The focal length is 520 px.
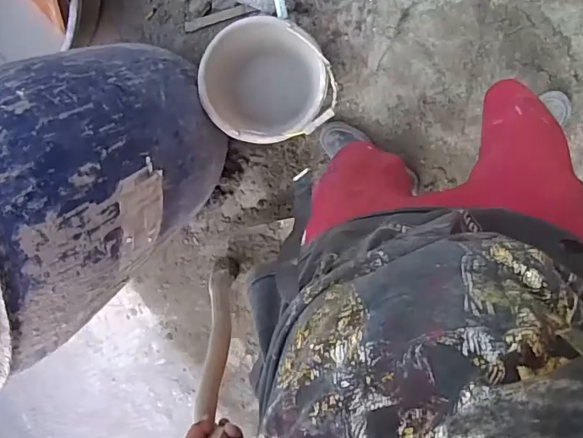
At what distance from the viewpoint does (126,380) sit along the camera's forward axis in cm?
190.1

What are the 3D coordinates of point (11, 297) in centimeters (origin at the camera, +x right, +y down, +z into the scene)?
(-36.5, 9.5, 59.8)

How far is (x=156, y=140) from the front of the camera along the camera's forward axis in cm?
90.8

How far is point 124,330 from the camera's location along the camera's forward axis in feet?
5.959

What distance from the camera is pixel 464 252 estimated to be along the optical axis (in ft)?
1.090

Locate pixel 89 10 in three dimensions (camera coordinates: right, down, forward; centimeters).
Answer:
(-57.2, -55.9, 127.8)

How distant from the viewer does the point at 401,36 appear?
1172 millimetres

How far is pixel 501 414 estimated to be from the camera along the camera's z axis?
207mm

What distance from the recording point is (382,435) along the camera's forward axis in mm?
241

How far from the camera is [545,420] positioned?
7.68 inches

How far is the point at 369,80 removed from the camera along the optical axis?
4.072ft
